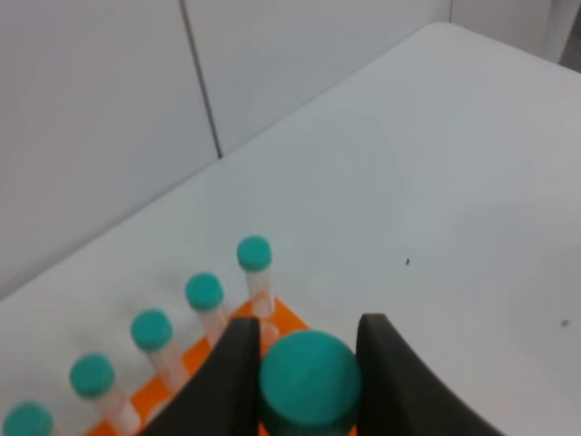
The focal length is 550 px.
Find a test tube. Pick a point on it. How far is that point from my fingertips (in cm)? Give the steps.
Where the fingertips would meet: at (310, 355), depth ≈ 12.4 cm
Test tube: at (309, 386), depth ≈ 10.5 cm
Ahead = object depth − fingertip depth = 10.5 − 12.4 = -1.9 cm
Right of the fingertips ≈ -0.1 cm
Down from the fingertips ≈ 0.1 cm
Distance = √(ahead² + right² + down²) = √((-1.9)² + (-0.1)² + 0.1²) = 1.9 cm
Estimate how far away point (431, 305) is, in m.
0.42
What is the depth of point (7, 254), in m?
0.43
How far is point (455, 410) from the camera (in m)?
0.08
